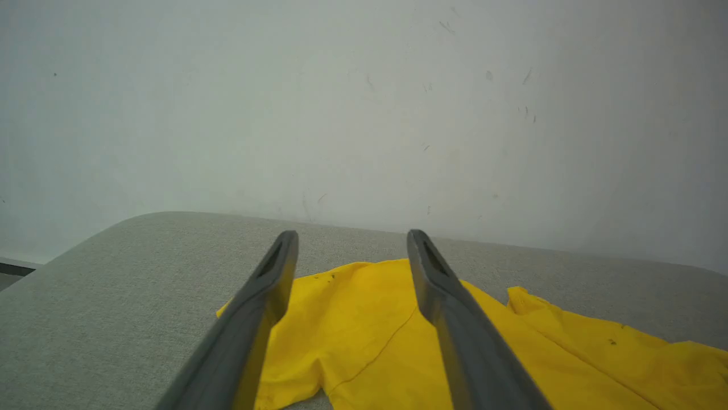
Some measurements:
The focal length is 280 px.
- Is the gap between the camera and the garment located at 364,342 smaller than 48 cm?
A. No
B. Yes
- B
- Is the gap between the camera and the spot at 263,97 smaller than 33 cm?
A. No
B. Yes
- A
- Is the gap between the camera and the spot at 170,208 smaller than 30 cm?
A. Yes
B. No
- B
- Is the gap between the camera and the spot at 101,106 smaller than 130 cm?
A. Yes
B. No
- A
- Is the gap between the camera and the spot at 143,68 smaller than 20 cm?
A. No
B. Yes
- A
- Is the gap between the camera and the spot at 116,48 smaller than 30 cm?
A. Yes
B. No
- B
